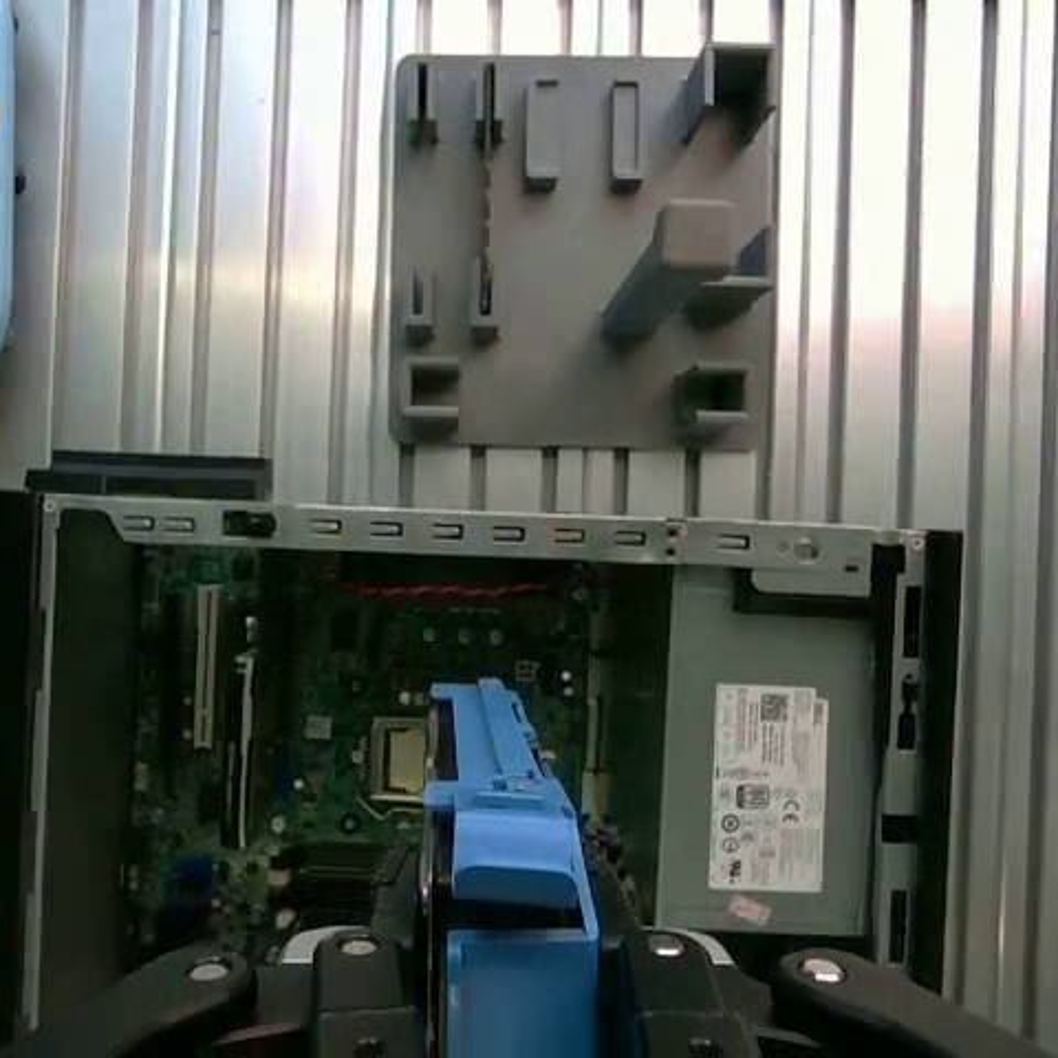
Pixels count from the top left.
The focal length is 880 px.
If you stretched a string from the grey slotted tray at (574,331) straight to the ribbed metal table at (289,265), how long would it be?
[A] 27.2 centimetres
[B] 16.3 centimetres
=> [B]
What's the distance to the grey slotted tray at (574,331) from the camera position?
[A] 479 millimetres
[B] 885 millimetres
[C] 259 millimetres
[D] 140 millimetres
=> [A]
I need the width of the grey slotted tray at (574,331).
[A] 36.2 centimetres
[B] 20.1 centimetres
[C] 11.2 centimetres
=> [B]
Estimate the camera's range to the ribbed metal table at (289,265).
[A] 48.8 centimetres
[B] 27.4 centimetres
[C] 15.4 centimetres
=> [A]
